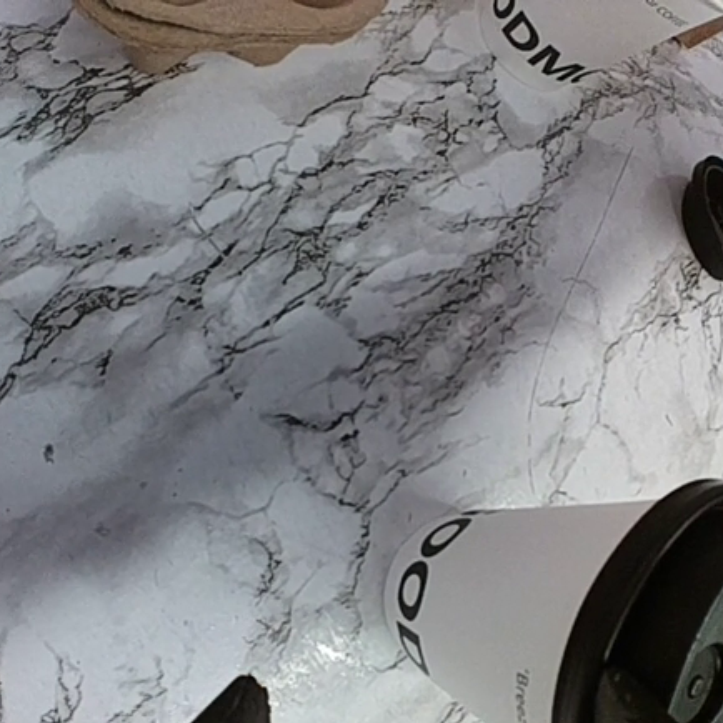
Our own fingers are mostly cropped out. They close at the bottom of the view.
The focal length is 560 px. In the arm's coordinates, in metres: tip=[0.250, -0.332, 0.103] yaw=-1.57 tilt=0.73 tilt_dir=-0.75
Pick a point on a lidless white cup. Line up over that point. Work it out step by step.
Lidless white cup: at (553, 42)
Where the gripper would land: (280, 595)
Error right in the image ~ 0.105 m
Error up in the image ~ 0.230 m
Image right, in the arm's axes = (cos(yaw), sin(yaw)) = (cos(-1.57), sin(-1.57)) = (0.001, -1.000)
Image up, in the arm's axes = (-sin(yaw), cos(yaw)) = (1.000, 0.001)
Move = error right * image right + error up * image up = 0.105 * (0.001, -1.000) + 0.230 * (1.000, 0.001) = (0.230, -0.105) m
Goal = tip + move = (0.250, -0.332) + (0.230, -0.105) = (0.480, -0.437) m
Distance to move = sqrt(0.230**2 + (-0.105)**2) = 0.253 m
Lined up before moving (within 0.02 m)? 0.253 >= 0.02, so no
